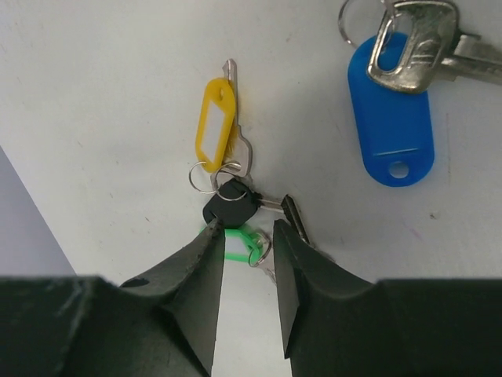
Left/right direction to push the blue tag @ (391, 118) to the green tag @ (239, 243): left.
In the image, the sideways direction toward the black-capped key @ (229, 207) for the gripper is left.
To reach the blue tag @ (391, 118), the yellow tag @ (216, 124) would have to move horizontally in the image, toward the right.
